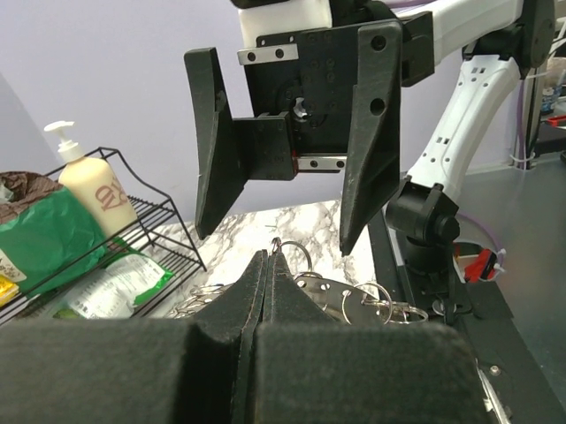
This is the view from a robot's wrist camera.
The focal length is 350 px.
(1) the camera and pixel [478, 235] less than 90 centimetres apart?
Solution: Yes
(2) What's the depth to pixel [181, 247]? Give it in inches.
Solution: Roughly 29.4 inches.
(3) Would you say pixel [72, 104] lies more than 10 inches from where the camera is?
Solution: Yes
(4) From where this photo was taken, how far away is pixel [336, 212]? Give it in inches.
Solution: Roughly 28.9 inches from the viewpoint.
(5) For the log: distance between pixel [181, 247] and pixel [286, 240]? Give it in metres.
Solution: ~0.232 metres
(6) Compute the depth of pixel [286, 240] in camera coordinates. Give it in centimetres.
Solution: That's 69.4 centimetres.
